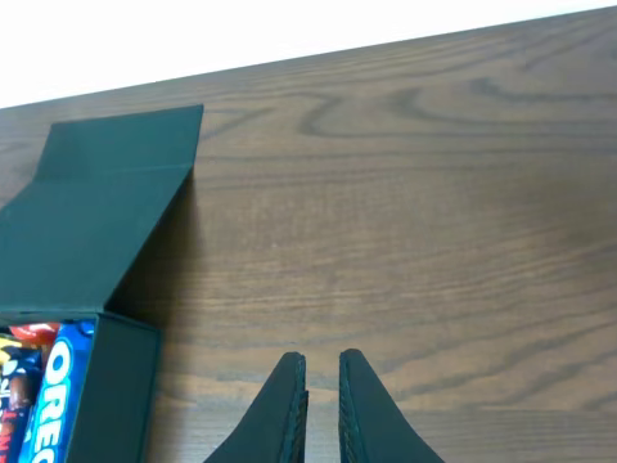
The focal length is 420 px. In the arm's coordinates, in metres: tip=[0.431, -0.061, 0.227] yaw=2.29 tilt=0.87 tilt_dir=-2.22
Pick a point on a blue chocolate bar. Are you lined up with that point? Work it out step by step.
Blue chocolate bar: pixel (50, 425)
Going straight down, the gripper lands at: (389, 407)
Error right in the picture ≈ -0.220 m
Error up in the picture ≈ -0.016 m
Picture right, in the arm's axes = (cos(yaw), sin(yaw)) = (cos(2.29), sin(2.29)) = (-0.659, 0.752)
Picture up, in the arm's axes = (-sin(yaw), cos(yaw)) = (-0.752, -0.659)
Move = error right × picture right + error up × picture up = -0.220 × (-0.659, 0.752) + (-0.016) × (-0.752, -0.659) = (0.157, -0.155) m
New position = tip + move = (0.431, -0.061) + (0.157, -0.155) = (0.588, -0.216) m
Distance to move = √(0.157² + (-0.155)²) = 0.221 m
Lined up (within 0.02 m)? 0.221 ≥ 0.02, so no
